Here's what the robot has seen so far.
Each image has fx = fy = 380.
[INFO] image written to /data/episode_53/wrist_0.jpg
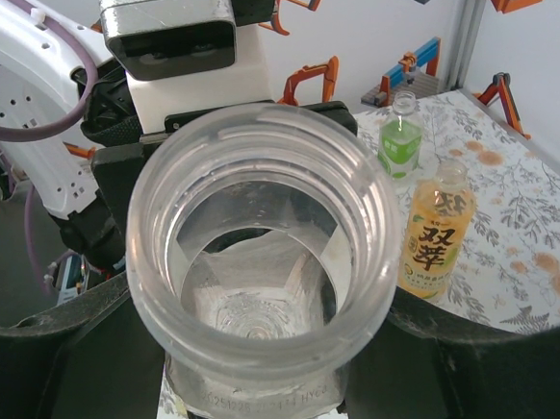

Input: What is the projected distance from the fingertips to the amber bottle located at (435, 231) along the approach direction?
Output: Around 156 millimetres forward.
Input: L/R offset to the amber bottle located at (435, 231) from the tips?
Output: Approximately 191 millimetres right.
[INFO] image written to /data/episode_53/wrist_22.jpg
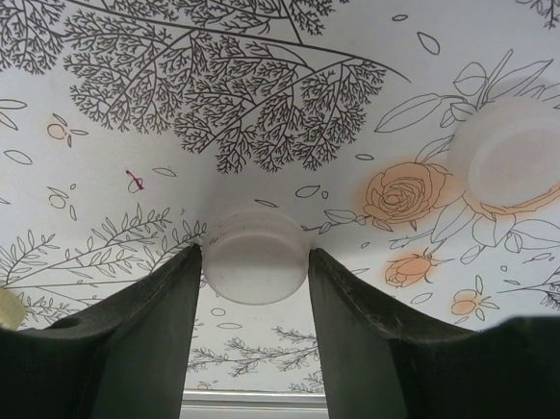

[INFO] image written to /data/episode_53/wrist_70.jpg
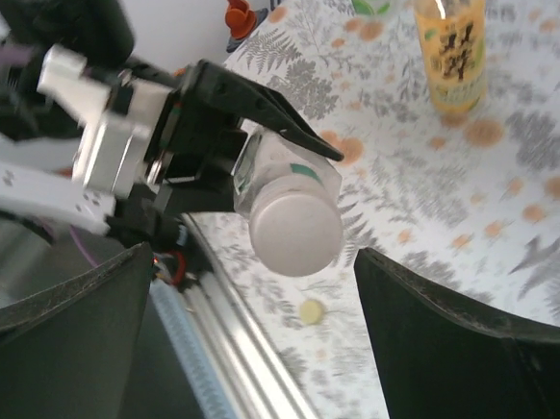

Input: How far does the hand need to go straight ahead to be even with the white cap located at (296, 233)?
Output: 11 millimetres or so.
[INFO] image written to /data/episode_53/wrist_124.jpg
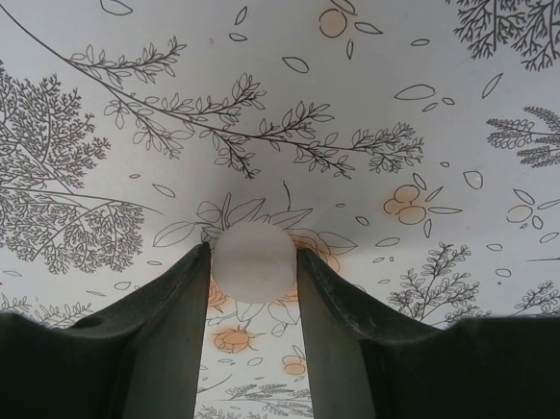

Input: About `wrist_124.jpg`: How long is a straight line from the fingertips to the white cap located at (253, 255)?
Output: 9 millimetres.
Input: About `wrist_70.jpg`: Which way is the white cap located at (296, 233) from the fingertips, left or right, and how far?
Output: 18 millimetres right, more or less.
